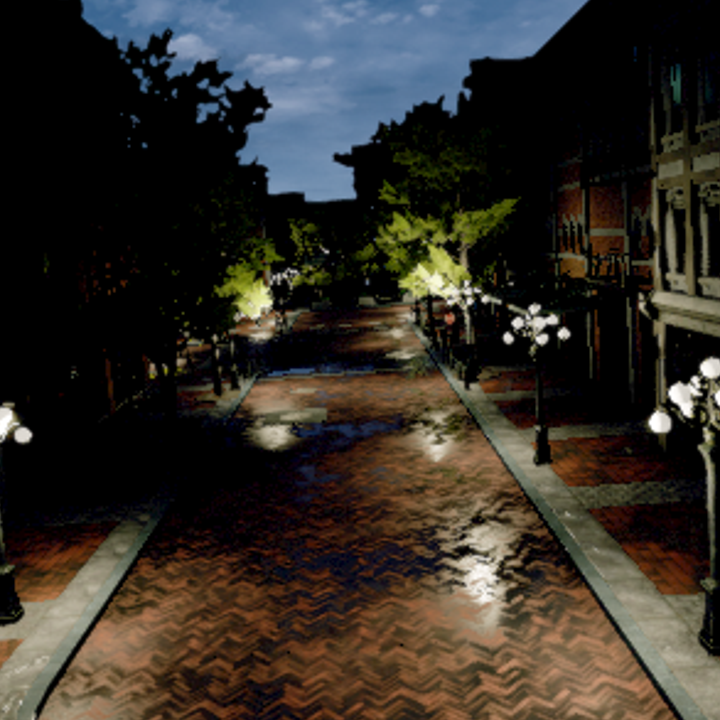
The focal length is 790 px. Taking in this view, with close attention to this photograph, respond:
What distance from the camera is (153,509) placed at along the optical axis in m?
17.2

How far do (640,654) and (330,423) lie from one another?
1517 centimetres

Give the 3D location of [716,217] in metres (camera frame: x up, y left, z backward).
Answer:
(2.79, -6.91, -15.61)

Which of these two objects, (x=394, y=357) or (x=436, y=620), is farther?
(x=394, y=357)

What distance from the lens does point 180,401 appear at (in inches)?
1161

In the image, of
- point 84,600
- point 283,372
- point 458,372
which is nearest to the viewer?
point 84,600

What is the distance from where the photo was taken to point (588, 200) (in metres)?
26.5

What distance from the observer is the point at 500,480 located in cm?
1787

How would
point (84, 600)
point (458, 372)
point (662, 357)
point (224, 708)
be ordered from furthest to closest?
point (458, 372)
point (662, 357)
point (84, 600)
point (224, 708)

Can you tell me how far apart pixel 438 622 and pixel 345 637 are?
139cm

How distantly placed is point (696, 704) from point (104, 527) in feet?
38.4

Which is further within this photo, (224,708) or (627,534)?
(627,534)

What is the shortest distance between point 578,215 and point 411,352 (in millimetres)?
12273

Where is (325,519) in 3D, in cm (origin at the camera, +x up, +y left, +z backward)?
(-327, 73, -1620)

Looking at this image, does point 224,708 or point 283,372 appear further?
point 283,372

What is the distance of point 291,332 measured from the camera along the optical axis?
1961 inches

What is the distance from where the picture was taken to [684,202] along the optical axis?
16723mm

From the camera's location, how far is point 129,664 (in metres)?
11.0

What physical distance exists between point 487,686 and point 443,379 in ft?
68.0

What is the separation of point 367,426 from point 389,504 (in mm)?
7154

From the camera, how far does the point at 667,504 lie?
50.2 feet

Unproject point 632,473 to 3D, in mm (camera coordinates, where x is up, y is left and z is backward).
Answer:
(-2426, -5850, -17317)

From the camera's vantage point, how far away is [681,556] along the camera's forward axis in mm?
13013
